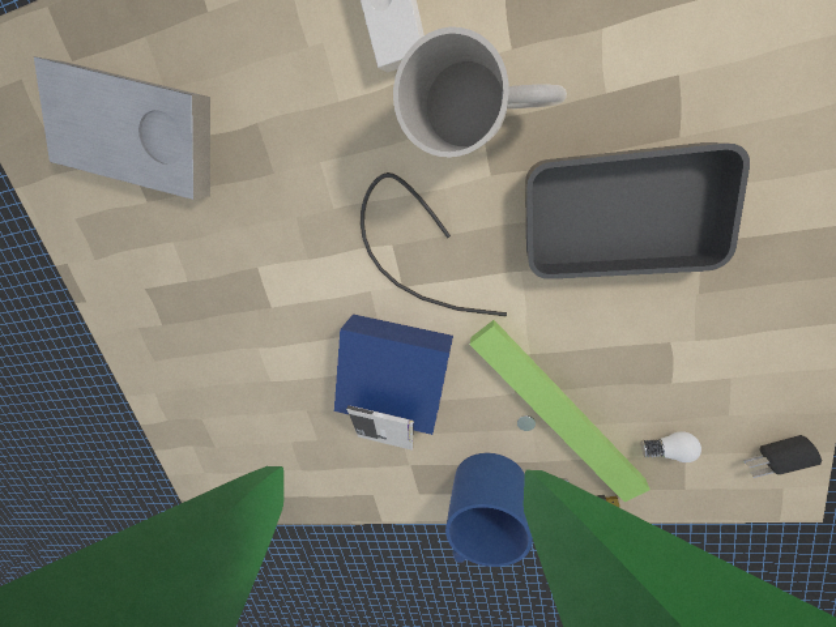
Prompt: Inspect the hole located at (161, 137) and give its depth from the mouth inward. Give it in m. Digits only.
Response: 0.004

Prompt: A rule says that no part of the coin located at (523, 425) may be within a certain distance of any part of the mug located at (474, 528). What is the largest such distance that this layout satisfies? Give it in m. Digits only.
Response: 0.041

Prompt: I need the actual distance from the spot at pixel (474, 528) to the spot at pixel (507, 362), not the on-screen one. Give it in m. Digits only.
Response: 0.200

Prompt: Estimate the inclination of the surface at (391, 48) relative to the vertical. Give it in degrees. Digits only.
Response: 90

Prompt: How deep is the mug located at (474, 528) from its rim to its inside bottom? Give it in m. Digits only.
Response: 0.070

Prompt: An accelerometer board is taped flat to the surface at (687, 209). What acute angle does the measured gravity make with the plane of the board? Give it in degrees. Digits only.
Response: 90

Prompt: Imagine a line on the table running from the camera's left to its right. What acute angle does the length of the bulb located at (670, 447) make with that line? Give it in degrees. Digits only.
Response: 13

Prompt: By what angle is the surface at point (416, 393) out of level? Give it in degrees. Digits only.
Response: 0

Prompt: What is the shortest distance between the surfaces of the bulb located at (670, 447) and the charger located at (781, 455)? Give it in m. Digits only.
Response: 0.042

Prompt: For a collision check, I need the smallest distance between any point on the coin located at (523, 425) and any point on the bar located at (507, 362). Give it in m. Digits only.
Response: 0.013

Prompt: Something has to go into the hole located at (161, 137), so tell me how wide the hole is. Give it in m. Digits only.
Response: 0.044

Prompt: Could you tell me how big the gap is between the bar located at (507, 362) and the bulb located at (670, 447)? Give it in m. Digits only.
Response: 0.019

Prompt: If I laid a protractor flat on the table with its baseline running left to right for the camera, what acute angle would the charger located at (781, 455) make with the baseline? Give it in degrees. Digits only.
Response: 31

